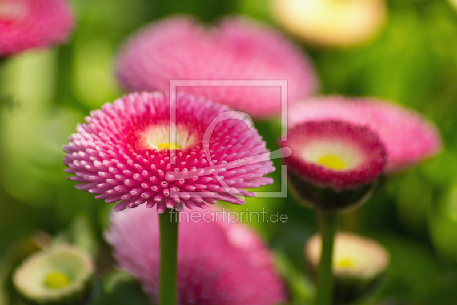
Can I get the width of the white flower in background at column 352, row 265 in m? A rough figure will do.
0.02
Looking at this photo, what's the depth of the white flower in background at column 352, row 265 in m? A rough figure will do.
0.16
